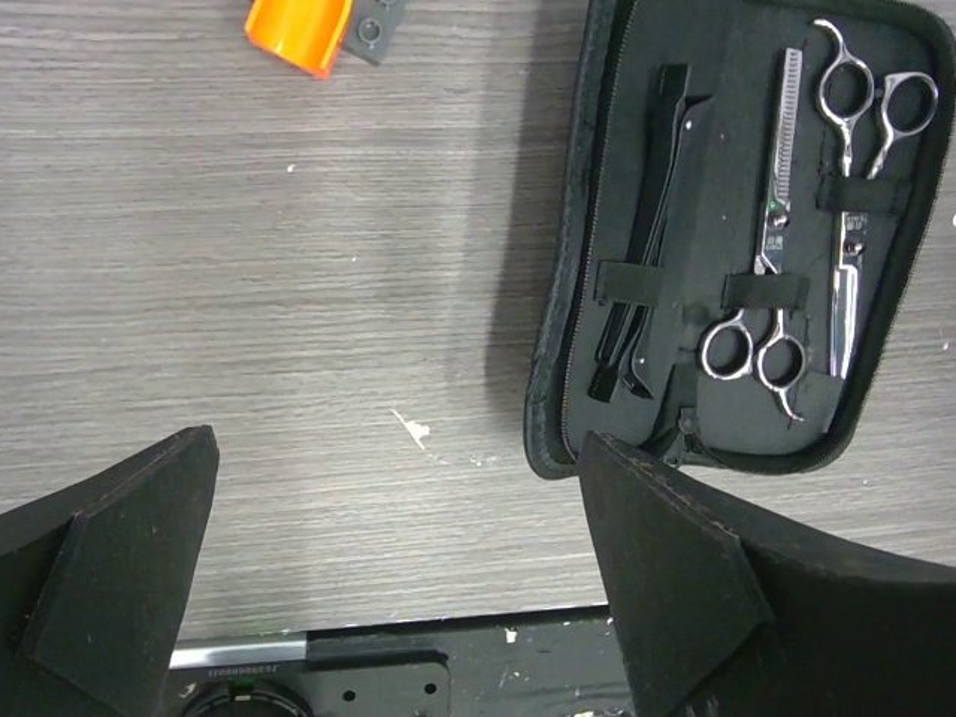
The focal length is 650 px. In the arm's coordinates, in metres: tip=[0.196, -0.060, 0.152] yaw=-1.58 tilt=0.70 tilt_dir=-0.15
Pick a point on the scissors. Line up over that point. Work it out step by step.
Scissors: at (853, 220)
Spot straight below the gripper: (362, 346)
Offset right in the picture ≈ 0.223 m
Offset up in the picture ≈ 0.055 m
Picture right, in the arm's axes = (cos(yaw), sin(yaw)) = (cos(-1.58), sin(-1.58)) = (-0.009, -1.000)
Picture up, in the arm's axes = (-sin(yaw), cos(yaw)) = (1.000, -0.009)
Move = offset right * picture right + offset up * picture up = 0.223 * (-0.009, -1.000) + 0.055 * (1.000, -0.009) = (0.053, -0.223) m
New position = tip + move = (0.196, -0.060) + (0.053, -0.223) = (0.249, -0.283) m
Distance to move = sqrt(0.053^2 + (-0.223)^2) = 0.229 m
Lined up to begin with (within 0.02 m)? 0.229 >= 0.02, so no
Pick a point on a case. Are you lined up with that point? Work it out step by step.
Case: at (708, 45)
Spot straight below the gripper: (362, 346)
Offset right in the picture ≈ 0.145 m
Offset up in the picture ≈ 0.126 m
Picture right, in the arm's axes = (cos(yaw), sin(yaw)) = (cos(-1.58), sin(-1.58)) = (-0.009, -1.000)
Picture up, in the arm's axes = (-sin(yaw), cos(yaw)) = (1.000, -0.009)
Move = offset right * picture right + offset up * picture up = 0.145 * (-0.009, -1.000) + 0.126 * (1.000, -0.009) = (0.125, -0.146) m
New position = tip + move = (0.196, -0.060) + (0.125, -0.146) = (0.321, -0.206) m
Distance to move = sqrt(0.125^2 + (-0.146)^2) = 0.192 m
Lined up (within 0.02 m)? 0.192 >= 0.02, so no
